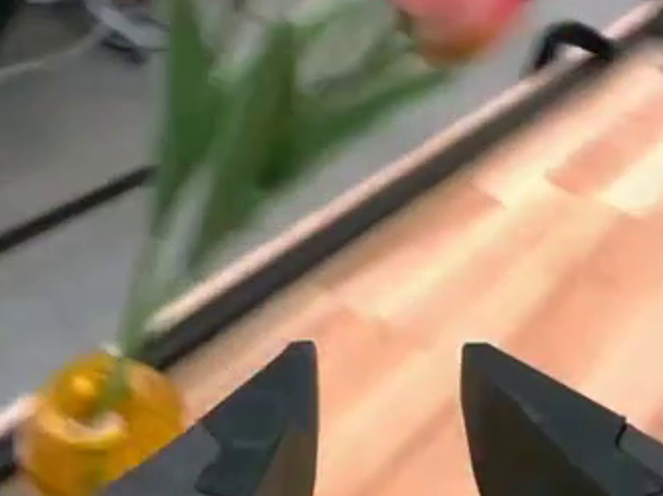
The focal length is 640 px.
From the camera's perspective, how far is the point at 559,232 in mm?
503

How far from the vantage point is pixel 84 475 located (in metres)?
0.264

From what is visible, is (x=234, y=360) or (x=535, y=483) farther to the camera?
(x=234, y=360)

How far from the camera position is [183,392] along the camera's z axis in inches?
15.24

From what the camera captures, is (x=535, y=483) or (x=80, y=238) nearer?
(x=535, y=483)

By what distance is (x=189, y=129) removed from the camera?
0.706ft

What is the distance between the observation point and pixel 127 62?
220.3 centimetres

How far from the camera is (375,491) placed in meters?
0.350

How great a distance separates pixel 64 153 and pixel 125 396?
1745mm

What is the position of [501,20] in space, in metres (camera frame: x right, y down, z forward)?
(0.053, -0.070, 0.198)

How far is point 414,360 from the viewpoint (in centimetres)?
41.1

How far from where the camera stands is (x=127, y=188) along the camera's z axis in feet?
5.742

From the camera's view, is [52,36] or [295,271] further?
[52,36]

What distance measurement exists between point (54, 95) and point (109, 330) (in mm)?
992

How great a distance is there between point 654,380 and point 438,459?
15.8 cm

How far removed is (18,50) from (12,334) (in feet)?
4.108

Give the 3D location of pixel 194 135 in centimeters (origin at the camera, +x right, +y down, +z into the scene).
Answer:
(-4.6, -3.8, 21.6)
